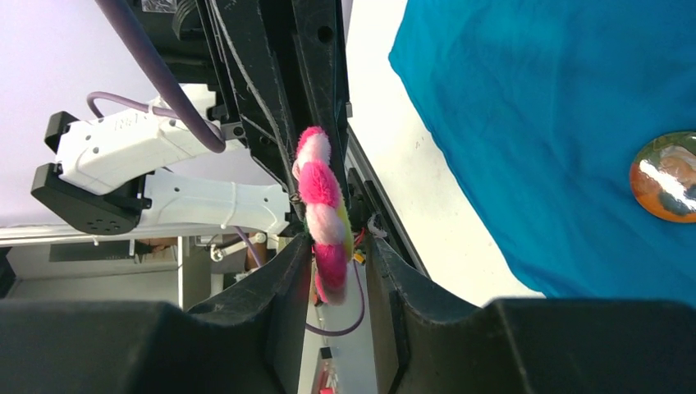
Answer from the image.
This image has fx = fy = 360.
Input: How far must the end effector move forward until its tips are level with the garment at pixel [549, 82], in millimetres? Leave out the unit.
Output: 133
Input: gripper has to go right for the small round orange badge? (Y/N)
Output: Y.
Input: Where is the garment left-right relative to the gripper fingers, and how far, in millimetres?
Output: right 143
Input: Would the hand remain short of the small round orange badge following a 21 millimetres forward move along its axis? (Y/N)
Output: Y.
